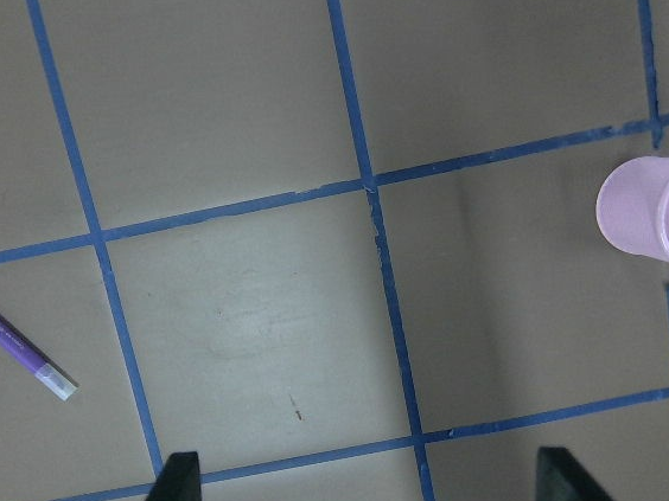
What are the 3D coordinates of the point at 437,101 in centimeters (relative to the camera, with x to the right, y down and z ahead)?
(8.5, -12.4, 46.1)

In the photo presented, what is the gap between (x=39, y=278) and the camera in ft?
1.578

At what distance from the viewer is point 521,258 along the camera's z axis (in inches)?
18.87

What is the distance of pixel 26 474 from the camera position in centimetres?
50.6

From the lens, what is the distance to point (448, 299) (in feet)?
1.589

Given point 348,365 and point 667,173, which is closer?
point 667,173

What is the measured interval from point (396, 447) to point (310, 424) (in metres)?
0.082

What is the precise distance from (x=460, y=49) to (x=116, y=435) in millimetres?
456

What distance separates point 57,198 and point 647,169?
1.564ft

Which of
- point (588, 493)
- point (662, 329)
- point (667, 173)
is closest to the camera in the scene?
point (588, 493)

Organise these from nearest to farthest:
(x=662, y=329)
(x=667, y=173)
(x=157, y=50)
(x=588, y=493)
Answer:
(x=588, y=493) → (x=667, y=173) → (x=157, y=50) → (x=662, y=329)

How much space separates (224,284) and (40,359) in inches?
7.08

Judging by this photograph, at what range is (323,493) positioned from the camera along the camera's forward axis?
0.510 m

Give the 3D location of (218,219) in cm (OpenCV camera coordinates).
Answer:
(-10.0, -2.7, 47.4)

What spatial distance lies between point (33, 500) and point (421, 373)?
386mm

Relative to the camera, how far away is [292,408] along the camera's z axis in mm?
498

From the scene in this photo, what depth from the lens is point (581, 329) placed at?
48.8 cm

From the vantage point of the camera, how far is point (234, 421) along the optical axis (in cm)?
49.9

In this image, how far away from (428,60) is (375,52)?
44 mm

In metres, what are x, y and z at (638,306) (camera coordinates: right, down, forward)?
(0.265, 0.049, 0.485)

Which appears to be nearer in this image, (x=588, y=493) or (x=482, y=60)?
(x=588, y=493)

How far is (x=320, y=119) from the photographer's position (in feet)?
1.519

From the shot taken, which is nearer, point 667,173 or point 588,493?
point 588,493
